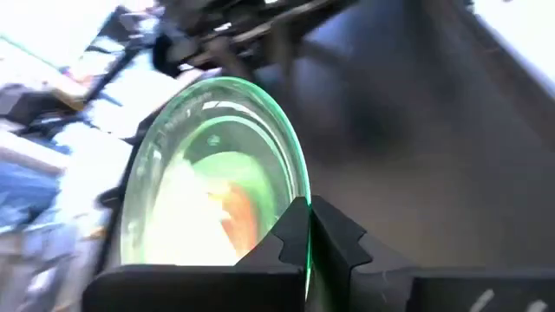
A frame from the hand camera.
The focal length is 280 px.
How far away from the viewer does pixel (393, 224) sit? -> About 25.9 cm from the camera.
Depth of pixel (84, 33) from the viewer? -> Somewhere near 258.1 cm.
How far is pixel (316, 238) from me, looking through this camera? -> About 8.8 cm.
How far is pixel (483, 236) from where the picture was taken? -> Close to 21.4 cm.
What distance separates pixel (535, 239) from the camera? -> Depth: 19.5 cm.
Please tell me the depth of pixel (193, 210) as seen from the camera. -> Looks like 14.9 cm.
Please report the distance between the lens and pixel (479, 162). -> Roughly 23.9 cm from the viewpoint.
